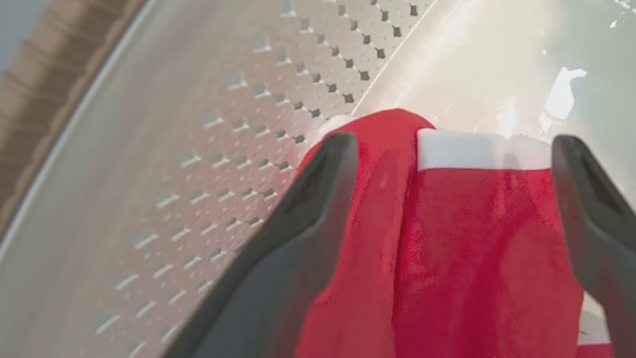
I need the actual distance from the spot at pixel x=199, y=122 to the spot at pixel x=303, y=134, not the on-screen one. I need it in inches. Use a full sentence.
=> As the crow flies, the spot at pixel x=199, y=122 to the spot at pixel x=303, y=134 is 2.0 in.
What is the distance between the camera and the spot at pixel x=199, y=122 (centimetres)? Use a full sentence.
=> From the lens, the spot at pixel x=199, y=122 is about 15.6 cm away.
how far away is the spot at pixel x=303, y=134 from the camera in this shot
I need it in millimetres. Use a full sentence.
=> The camera is separated from the spot at pixel x=303, y=134 by 198 mm.
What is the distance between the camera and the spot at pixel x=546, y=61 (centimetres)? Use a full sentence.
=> The range from the camera to the spot at pixel x=546, y=61 is 20.6 cm.
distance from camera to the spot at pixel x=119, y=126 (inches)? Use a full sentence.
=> The range from the camera to the spot at pixel x=119, y=126 is 5.3 in.
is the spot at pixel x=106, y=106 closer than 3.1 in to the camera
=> no
